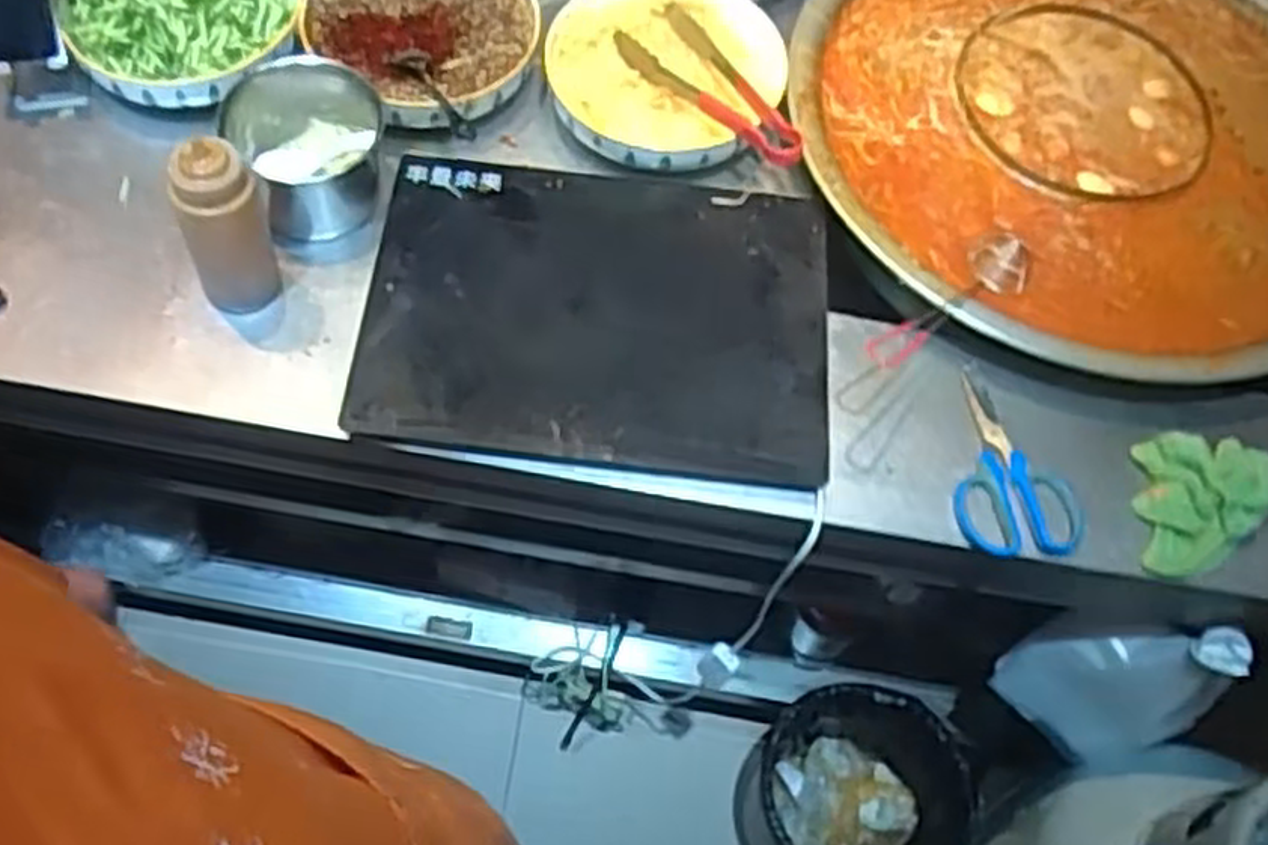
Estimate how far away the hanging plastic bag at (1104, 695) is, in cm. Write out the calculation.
Edge pixels: (987, 684), (1251, 669)
Real size across the line of sight ≈ 25.6 cm
Size in the image = √((1251 - 987)² + (684 - 669)²) = 264 px
Focal length ≈ 1090 px
Depth = focal length · real size / size in the image = 1090 · 25.6 / 264 = 105.7 cm
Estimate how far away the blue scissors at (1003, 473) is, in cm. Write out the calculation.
Edge pixels: (961, 385), (1084, 527)
Real size across the line of sight ≈ 15.6 cm
Size in the image = √((1084 - 961)² + (527 - 385)²) = 188 px
Depth = focal length · real size / size in the image = 1090 · 15.6 / 188 = 90.4 cm
